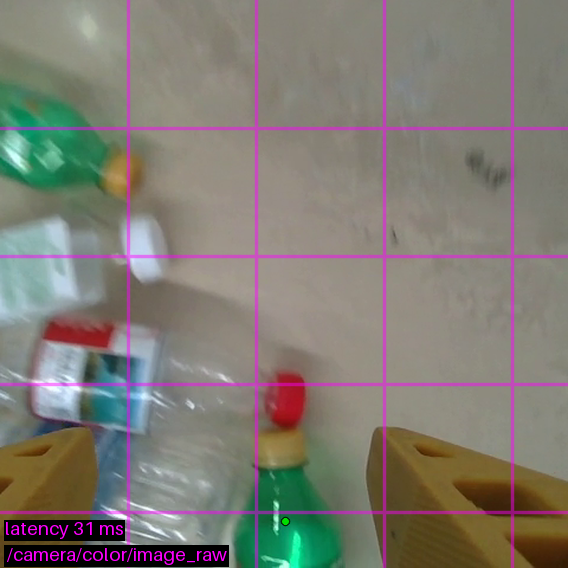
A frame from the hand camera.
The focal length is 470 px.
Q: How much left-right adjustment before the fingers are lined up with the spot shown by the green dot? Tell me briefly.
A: I'd say 0.028 meters right.
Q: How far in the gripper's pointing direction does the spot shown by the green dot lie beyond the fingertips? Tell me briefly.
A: Approximately 0.094 meters.
